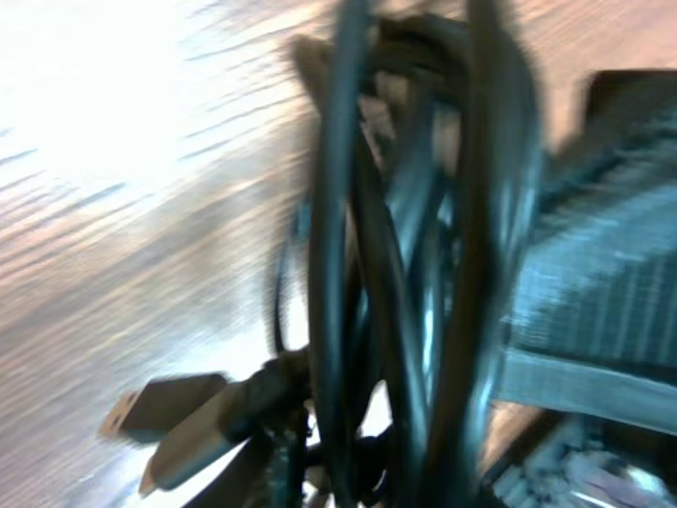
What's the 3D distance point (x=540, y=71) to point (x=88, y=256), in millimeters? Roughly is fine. 343 mm
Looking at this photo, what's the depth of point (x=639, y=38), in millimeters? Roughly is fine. 403 mm
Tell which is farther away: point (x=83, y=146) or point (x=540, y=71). point (x=540, y=71)
